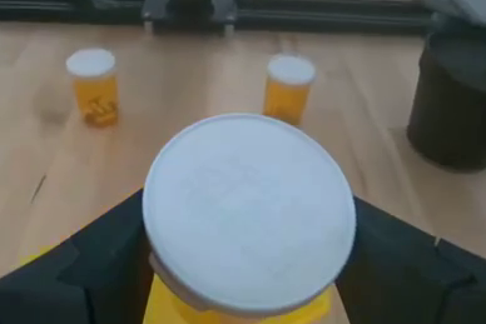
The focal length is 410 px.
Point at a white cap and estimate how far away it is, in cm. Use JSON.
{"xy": [248, 208], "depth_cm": 8.8}
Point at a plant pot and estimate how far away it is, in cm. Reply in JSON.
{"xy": [480, 106], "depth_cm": 31.9}
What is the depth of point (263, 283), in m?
0.081
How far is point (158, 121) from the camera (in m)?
0.423
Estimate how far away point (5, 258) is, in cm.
31.0
